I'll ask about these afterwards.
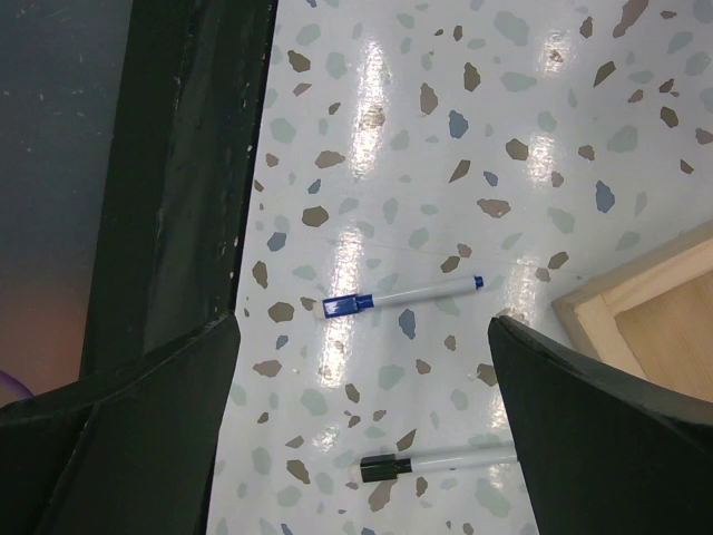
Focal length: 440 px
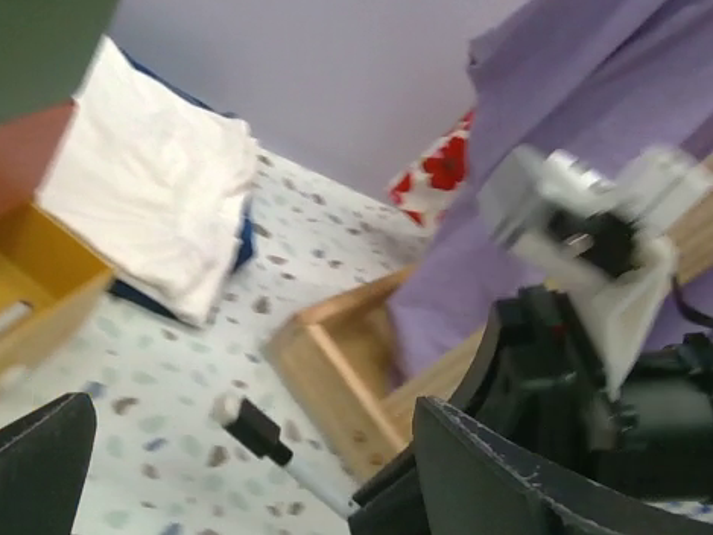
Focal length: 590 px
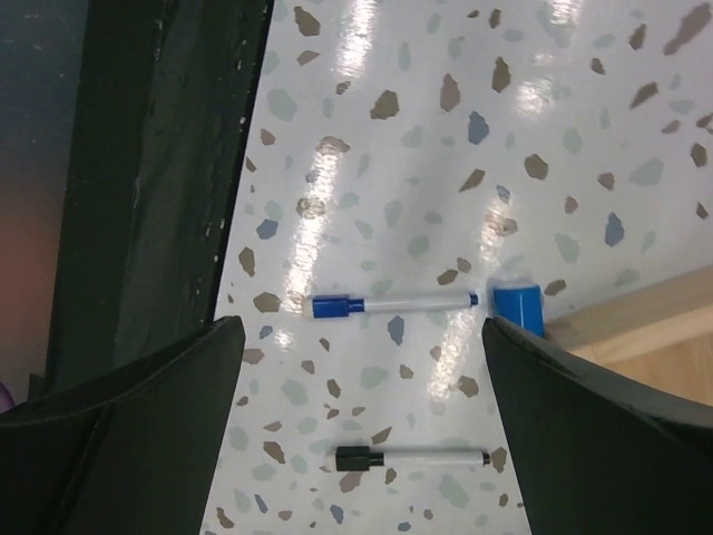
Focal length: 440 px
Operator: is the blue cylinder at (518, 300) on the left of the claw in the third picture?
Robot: No.
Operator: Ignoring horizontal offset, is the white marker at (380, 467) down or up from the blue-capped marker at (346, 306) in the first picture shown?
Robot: Down.
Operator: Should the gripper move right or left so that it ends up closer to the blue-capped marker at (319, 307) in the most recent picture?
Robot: Left.
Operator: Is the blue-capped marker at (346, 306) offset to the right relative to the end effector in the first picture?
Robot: No.
